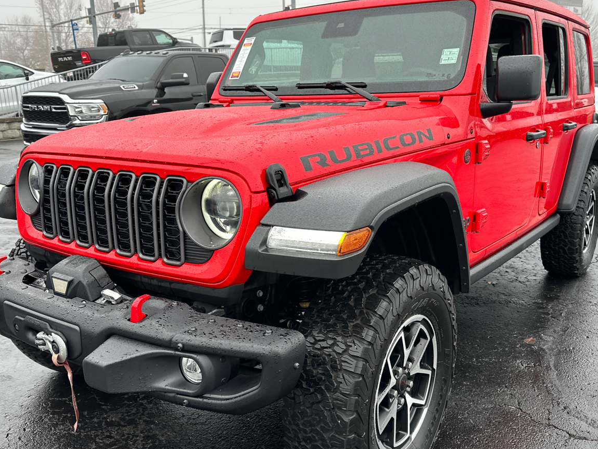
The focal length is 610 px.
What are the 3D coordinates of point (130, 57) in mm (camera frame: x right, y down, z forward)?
(-3148, -3102, 11327)

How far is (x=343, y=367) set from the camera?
2.03 metres

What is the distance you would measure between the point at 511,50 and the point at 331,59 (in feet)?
3.59

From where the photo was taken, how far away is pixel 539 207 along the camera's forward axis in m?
4.06

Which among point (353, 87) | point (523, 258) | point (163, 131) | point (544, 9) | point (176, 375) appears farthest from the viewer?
point (523, 258)

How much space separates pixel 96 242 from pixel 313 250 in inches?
38.6

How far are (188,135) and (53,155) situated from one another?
652mm

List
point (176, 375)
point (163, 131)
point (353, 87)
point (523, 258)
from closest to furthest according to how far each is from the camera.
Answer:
point (176, 375) < point (163, 131) < point (353, 87) < point (523, 258)

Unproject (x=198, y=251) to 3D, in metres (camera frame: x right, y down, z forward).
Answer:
(-0.35, 0.09, 2.13)

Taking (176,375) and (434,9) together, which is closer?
(176,375)

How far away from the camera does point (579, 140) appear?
174 inches

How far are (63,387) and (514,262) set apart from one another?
3.99 m

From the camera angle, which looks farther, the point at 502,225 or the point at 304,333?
the point at 502,225

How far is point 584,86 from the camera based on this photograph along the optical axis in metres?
4.78

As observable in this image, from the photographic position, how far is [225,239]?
2102 mm

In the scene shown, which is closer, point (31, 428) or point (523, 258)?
point (31, 428)

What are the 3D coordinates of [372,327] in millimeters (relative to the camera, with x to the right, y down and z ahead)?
(252, 356, 2101)

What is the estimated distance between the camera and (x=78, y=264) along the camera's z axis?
2301 millimetres

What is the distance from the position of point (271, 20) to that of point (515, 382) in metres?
2.60

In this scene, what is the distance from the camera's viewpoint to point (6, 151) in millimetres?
13087

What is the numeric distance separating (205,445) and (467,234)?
5.42ft

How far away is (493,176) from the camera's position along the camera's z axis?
10.8ft

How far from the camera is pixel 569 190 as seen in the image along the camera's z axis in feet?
14.2
